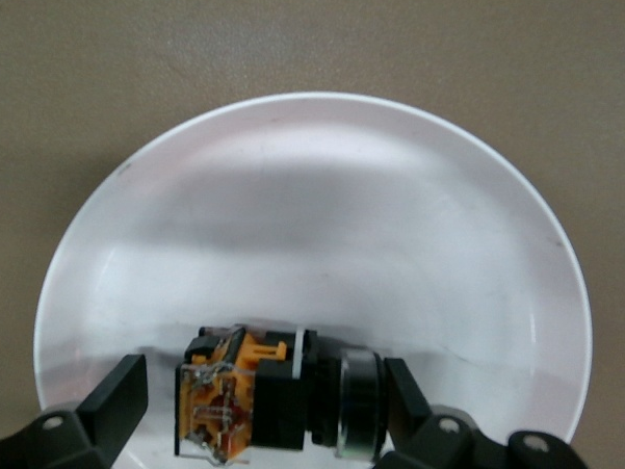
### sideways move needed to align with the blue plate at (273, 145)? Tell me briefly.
I don't see any blue plate in this image.

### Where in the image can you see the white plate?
(313, 178)

